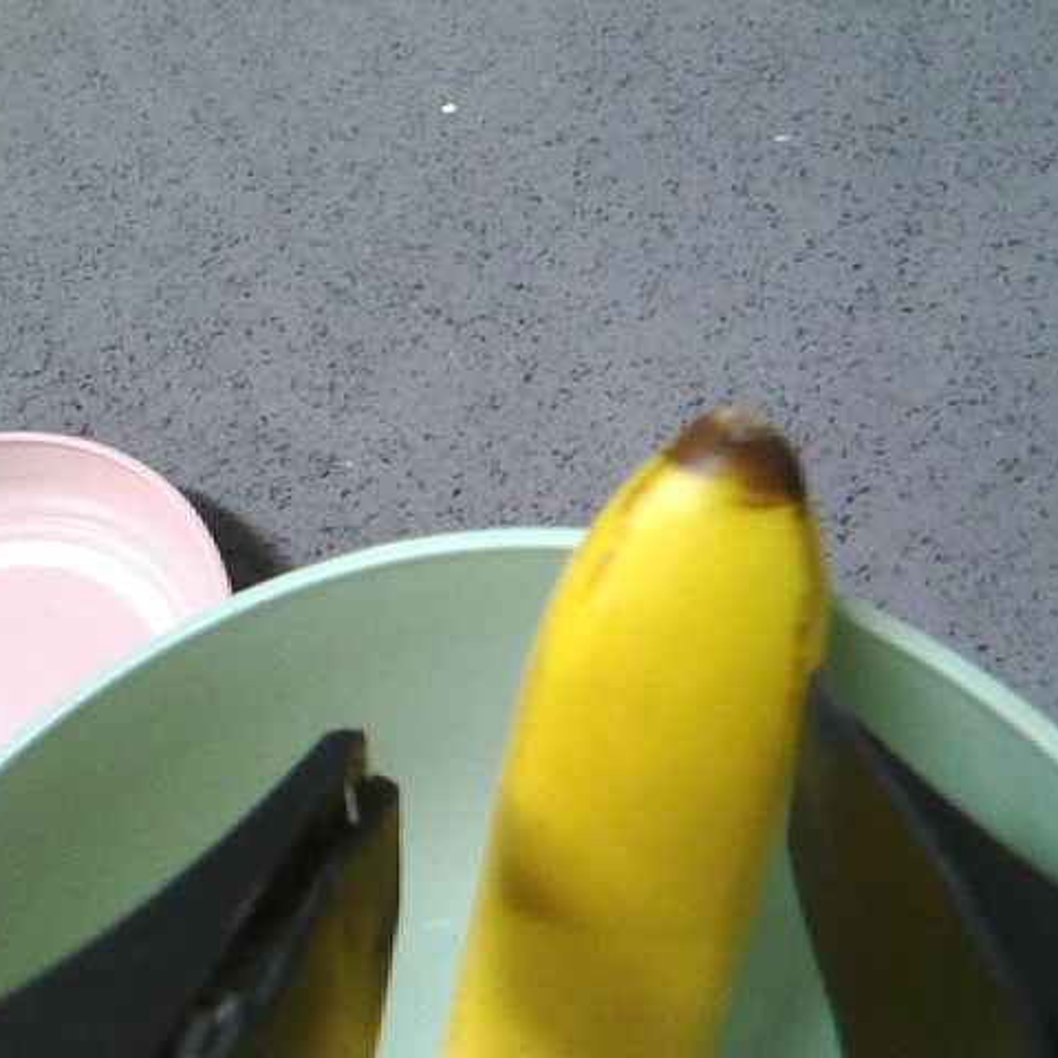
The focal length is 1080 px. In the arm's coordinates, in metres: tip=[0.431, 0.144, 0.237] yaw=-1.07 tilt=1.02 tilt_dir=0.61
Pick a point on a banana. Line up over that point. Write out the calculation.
Banana: at (677, 649)
Where the gripper would land: (628, 874)
Error right in the image ≈ 0.010 m
Error up in the image ≈ 0.020 m
Image right, in the arm's axes = (cos(yaw), sin(yaw)) = (cos(-1.07), sin(-1.07)) = (0.480, -0.877)
Image up, in the arm's axes = (-sin(yaw), cos(yaw)) = (0.877, 0.480)
Move = error right * image right + error up * image up = 0.010 * (0.480, -0.877) + 0.020 * (0.877, 0.480) = (0.022, 0.001) m
Target = tip + move = (0.431, 0.144) + (0.022, 0.001) = (0.453, 0.145) m
Distance to move = sqrt(0.022^2 + 0.001^2) = 0.022 m
Lined up to begin with (within 0.02 m)? 0.022 >= 0.02, so no
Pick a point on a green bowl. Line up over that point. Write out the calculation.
Green bowl: at (400, 640)
Where the gripper would land: (628, 874)
Error right in the image ≈ -0.039 m
Error up in the image ≈ 0.046 m
Image right, in the arm's axes = (cos(yaw), sin(yaw)) = (cos(-1.07), sin(-1.07)) = (0.480, -0.877)
Image up, in the arm's axes = (-sin(yaw), cos(yaw)) = (0.877, 0.480)
Move = error right * image right + error up * image up = -0.039 * (0.480, -0.877) + 0.046 * (0.877, 0.480) = (0.022, 0.056) m
Target = tip + move = (0.431, 0.144) + (0.022, 0.056) = (0.453, 0.200) m
Distance to move = sqrt(0.022^2 + 0.056^2) = 0.060 m
Lined up to begin with (within 0.02 m)? 0.060 >= 0.02, so no
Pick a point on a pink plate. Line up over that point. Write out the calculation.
Pink plate: at (31, 556)
Where the gripper would land: (628, 874)
Error right in the image ≈ -0.179 m
Error up in the image ≈ 0.132 m
Image right, in the arm's axes = (cos(yaw), sin(yaw)) = (cos(-1.07), sin(-1.07)) = (0.480, -0.877)
Image up, in the arm's axes = (-sin(yaw), cos(yaw)) = (0.877, 0.480)
Move = error right * image right + error up * image up = -0.179 * (0.480, -0.877) + 0.132 * (0.877, 0.480) = (0.030, 0.220) m
Target = tip + move = (0.431, 0.144) + (0.030, 0.220) = (0.461, 0.364) m
Distance to move = sqrt(0.030^2 + 0.220^2) = 0.222 m
Lined up to begin with (within 0.02 m)? 0.222 >= 0.02, so no
